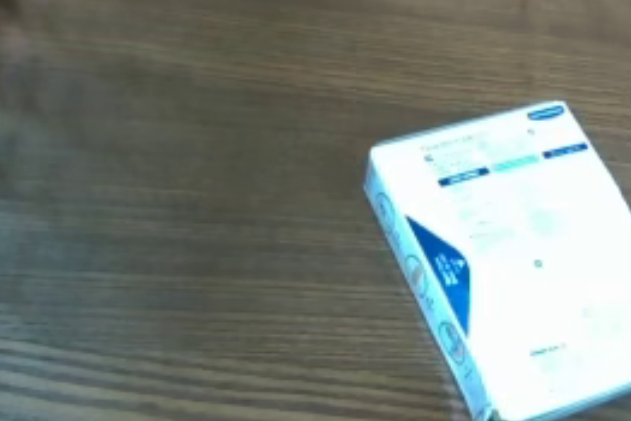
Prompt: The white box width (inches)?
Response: Around 3.2 inches

